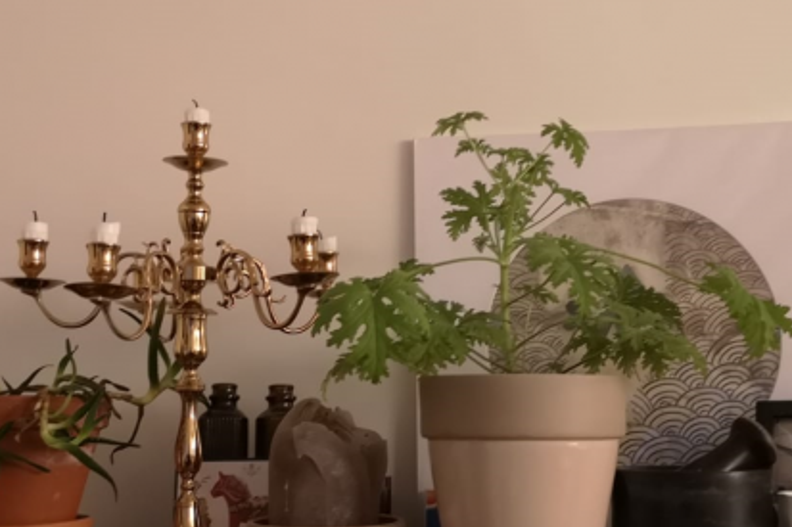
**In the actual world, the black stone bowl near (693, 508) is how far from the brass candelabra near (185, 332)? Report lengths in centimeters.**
44.8

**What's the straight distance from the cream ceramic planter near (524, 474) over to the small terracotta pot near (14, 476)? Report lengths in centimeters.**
40.7

